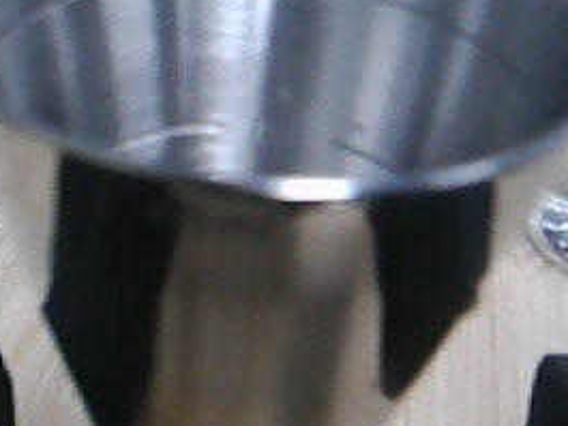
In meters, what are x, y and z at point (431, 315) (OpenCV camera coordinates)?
(0.009, 0.006, 0.068)

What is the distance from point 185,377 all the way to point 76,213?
1.5cm

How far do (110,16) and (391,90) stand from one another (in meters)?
0.025

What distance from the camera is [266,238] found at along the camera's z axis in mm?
58

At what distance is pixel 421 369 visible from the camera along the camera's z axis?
0.255 feet

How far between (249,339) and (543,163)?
0.021 meters

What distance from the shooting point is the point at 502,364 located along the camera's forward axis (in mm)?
211

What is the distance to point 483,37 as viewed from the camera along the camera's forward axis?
84 millimetres

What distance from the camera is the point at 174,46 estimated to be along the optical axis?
9.1 centimetres

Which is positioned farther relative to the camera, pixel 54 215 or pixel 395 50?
pixel 395 50

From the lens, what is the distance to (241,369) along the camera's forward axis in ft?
0.225

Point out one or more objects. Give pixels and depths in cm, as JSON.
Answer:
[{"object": "jigger", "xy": [253, 189], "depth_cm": 5.5}]

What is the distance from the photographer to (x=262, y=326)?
65 millimetres

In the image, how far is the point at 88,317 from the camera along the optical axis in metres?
0.070

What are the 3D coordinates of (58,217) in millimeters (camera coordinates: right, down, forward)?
(-13, 0, 63)

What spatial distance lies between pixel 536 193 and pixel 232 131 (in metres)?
0.036

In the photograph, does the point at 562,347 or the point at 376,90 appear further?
the point at 562,347

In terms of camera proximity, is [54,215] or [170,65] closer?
[54,215]
